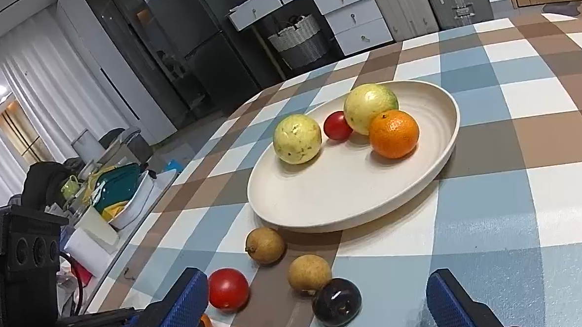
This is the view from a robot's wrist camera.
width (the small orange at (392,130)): 4 cm
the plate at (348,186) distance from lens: 25 cm
